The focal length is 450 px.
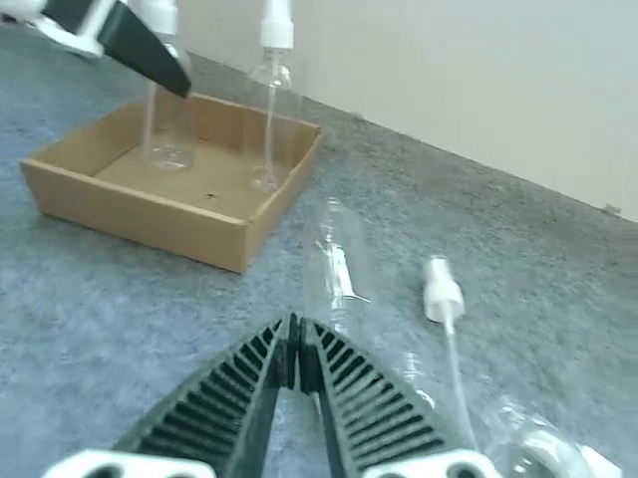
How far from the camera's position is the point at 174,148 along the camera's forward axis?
364 mm

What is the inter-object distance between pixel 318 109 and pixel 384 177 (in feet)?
0.474

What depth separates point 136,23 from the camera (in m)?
0.236

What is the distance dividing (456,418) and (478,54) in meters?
0.319

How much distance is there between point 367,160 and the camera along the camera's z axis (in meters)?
0.421

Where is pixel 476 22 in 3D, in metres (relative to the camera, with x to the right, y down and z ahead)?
(0.127, -0.190, 0.393)

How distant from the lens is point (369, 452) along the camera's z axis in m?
0.080

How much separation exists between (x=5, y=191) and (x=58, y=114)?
0.410ft

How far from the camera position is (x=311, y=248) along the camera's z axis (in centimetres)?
31.4

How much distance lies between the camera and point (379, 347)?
0.256 metres

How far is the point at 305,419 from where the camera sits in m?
0.218

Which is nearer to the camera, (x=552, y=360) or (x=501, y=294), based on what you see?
(x=552, y=360)

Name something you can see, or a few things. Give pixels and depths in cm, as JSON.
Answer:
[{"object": "bare bottle", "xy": [335, 264], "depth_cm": 30.5}]

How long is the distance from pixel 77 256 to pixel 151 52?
5.15 inches

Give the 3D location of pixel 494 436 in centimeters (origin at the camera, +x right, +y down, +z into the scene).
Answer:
(8.2, 9.8, 22.4)

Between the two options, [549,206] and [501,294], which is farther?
[549,206]

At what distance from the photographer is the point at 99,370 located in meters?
0.222

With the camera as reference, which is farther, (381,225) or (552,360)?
(381,225)
